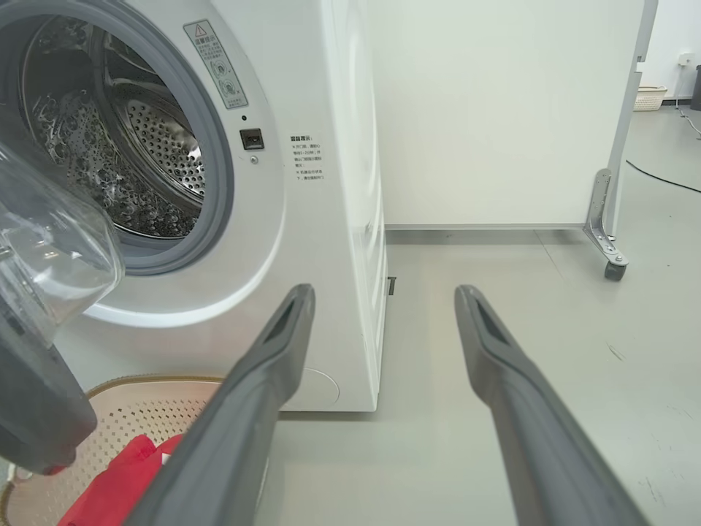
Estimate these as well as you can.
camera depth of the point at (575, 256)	95.0 centimetres.
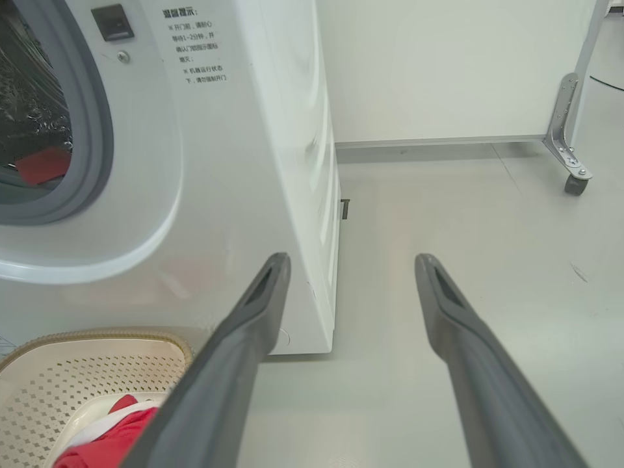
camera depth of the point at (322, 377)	47.6 centimetres.
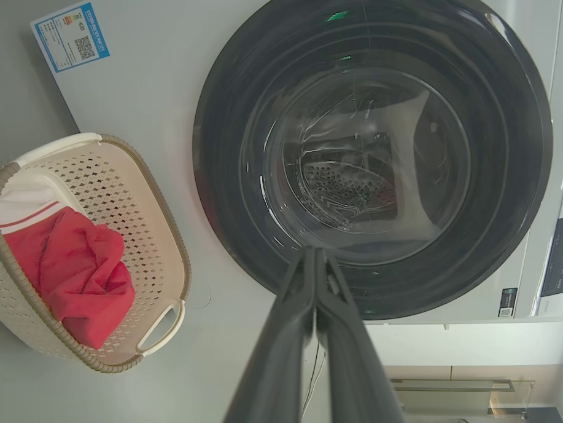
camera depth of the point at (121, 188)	39.1 centimetres.
